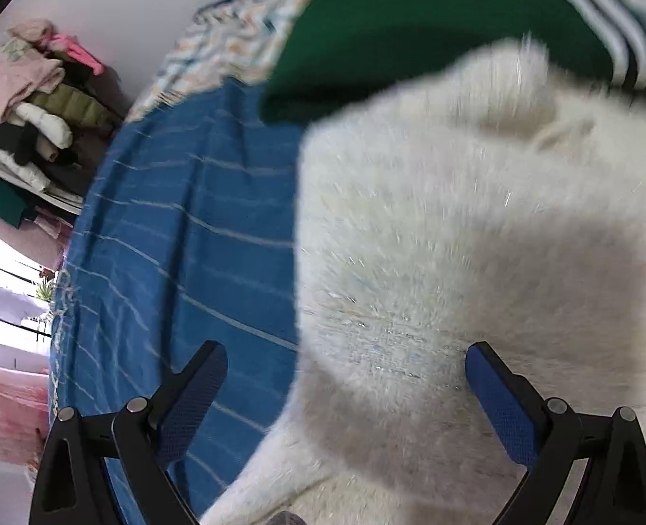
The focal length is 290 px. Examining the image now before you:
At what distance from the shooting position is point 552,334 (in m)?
0.10

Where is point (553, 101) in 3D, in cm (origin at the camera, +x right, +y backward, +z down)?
(12.5, -10.4, -8.9)

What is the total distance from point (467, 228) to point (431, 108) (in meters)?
0.07

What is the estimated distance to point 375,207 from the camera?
0.15 m

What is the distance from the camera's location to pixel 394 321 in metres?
0.13

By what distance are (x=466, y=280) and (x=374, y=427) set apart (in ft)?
0.26

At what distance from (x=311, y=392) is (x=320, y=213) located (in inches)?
3.69

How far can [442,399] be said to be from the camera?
10.9 cm

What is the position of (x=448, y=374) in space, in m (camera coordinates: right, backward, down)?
(0.054, -0.112, 0.049)

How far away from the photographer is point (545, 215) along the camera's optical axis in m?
0.11

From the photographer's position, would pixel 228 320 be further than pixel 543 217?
Yes

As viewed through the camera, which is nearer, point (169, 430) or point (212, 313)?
point (169, 430)

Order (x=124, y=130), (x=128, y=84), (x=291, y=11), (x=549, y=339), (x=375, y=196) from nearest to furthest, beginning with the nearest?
(x=549, y=339)
(x=375, y=196)
(x=291, y=11)
(x=124, y=130)
(x=128, y=84)

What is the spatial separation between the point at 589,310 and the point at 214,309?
0.25 m

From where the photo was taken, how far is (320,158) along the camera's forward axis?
168 mm

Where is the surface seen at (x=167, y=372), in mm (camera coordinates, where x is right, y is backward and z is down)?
(-141, -225, 98)

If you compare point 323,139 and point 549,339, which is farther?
point 323,139

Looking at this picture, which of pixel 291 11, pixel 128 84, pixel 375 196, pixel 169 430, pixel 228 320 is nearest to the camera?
pixel 169 430

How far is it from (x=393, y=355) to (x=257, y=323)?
11.3cm

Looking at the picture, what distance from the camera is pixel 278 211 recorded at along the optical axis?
0.753ft

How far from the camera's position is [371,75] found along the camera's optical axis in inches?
6.09

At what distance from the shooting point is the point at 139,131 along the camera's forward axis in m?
0.40

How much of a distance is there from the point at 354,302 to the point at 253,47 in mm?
400
